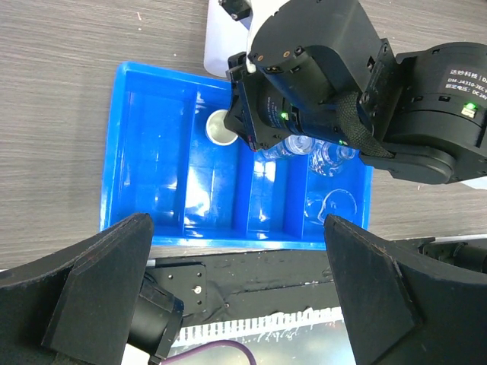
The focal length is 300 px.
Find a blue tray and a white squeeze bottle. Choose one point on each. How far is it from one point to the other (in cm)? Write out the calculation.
Blue tray: pixel (208, 194), depth: about 43.3 cm
White squeeze bottle: pixel (227, 33), depth: about 39.1 cm
Difference in the image plane: about 21.4 cm
Depth difference = 43.3 - 39.1 = 4.2 cm
Straight-line distance = sqrt(difference in the image plane^2 + depth difference^2) = sqrt(21.4^2 + 4.2^2) = 21.8 cm
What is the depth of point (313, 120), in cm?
24.1
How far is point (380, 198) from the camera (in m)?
0.53
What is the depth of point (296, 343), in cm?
48.4
